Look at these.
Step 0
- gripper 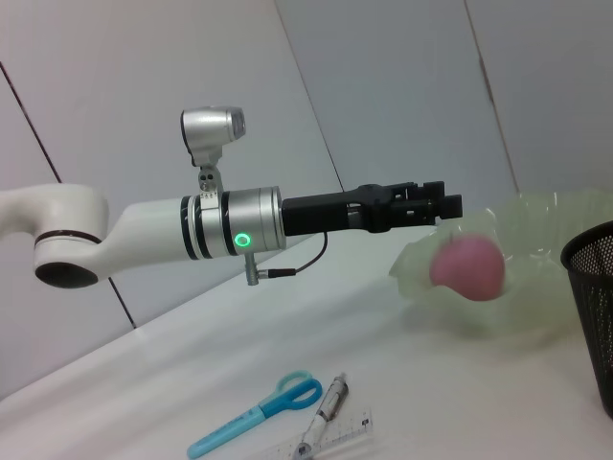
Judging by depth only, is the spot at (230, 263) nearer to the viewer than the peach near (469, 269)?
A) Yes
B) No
B
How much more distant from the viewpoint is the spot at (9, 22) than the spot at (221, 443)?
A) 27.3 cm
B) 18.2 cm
A
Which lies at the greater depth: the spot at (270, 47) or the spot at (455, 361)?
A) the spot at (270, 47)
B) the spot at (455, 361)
A
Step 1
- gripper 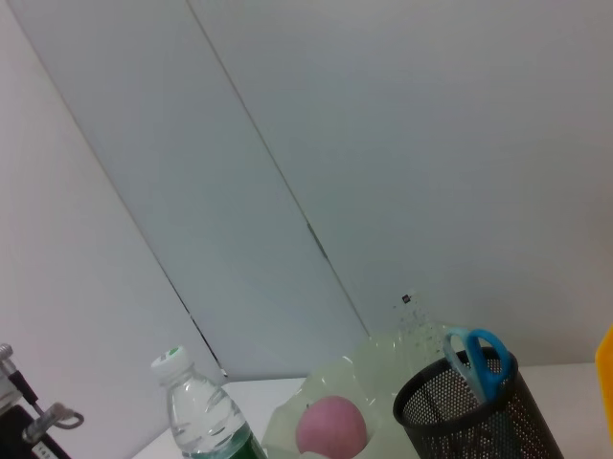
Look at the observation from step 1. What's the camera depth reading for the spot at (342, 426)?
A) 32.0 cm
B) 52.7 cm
B
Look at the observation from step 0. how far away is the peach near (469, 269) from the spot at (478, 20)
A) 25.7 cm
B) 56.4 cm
A
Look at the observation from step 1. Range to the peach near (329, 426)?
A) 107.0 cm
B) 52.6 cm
B
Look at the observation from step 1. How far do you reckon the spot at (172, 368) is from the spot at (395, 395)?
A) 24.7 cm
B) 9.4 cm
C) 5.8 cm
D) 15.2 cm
A
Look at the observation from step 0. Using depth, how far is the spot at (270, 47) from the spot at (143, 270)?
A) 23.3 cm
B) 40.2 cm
B
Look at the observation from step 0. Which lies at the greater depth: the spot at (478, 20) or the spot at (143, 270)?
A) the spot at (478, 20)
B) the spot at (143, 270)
B
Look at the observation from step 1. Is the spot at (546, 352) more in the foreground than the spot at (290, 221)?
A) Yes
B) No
A
